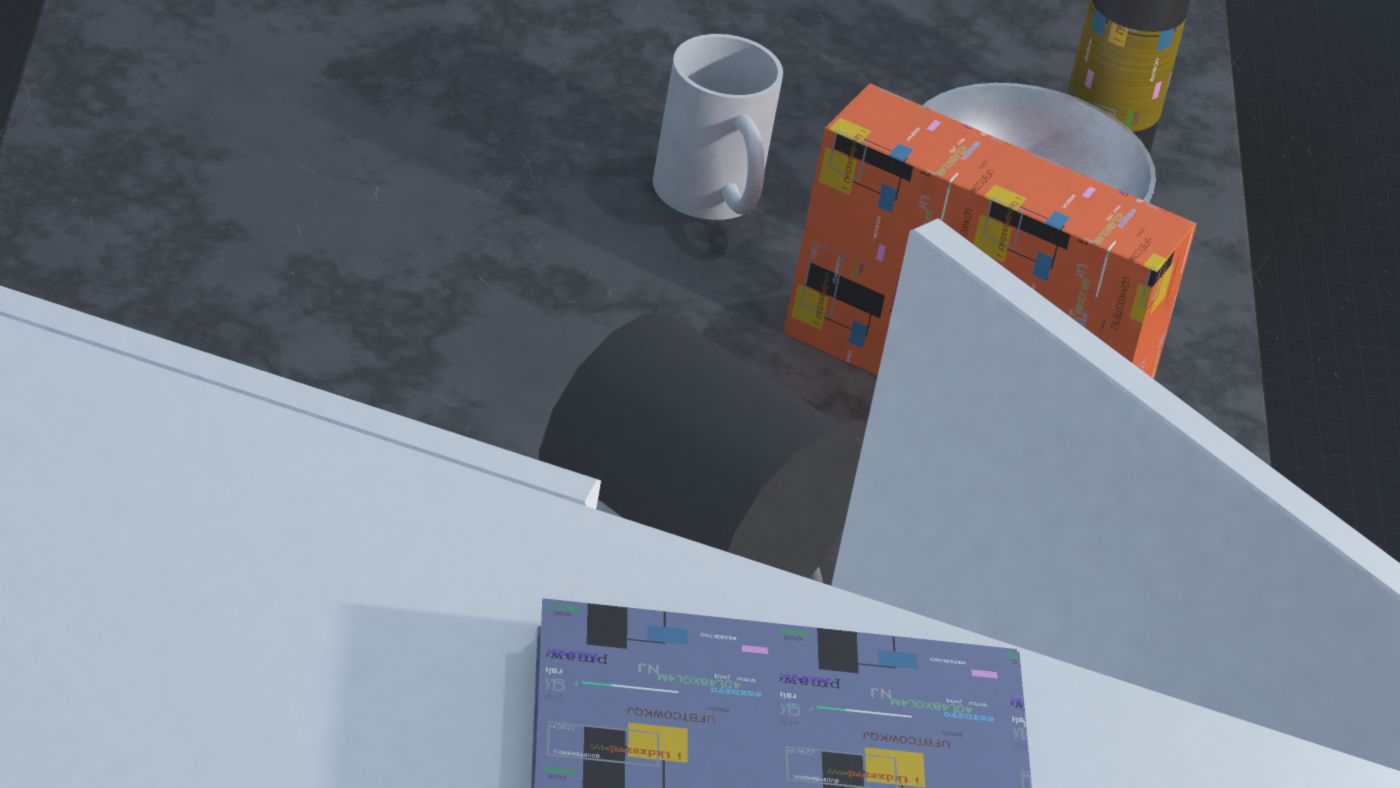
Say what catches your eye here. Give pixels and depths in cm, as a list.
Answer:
- mug (717, 126): 247.4 cm

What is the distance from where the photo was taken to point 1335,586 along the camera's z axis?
4.462ft

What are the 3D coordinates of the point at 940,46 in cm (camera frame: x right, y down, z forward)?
(15.6, -22.5, 269.9)

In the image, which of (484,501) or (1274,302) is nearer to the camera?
(484,501)

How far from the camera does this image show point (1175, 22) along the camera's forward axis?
254.0 centimetres

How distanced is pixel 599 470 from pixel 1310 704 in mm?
505

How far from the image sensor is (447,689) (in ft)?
4.07

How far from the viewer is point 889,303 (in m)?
2.39

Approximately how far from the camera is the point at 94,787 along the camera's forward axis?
1189 mm

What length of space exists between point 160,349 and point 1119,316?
1.05m

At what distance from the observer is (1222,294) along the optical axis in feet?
8.31

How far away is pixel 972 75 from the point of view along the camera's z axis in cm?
267.9

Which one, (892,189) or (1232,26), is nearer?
(892,189)

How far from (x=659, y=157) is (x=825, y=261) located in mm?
170

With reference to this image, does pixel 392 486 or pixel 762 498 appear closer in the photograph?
pixel 392 486

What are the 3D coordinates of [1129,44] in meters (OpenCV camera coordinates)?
(0.262, -0.213, 2.542)

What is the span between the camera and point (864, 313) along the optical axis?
240.1 cm

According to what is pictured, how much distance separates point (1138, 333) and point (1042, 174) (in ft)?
0.35
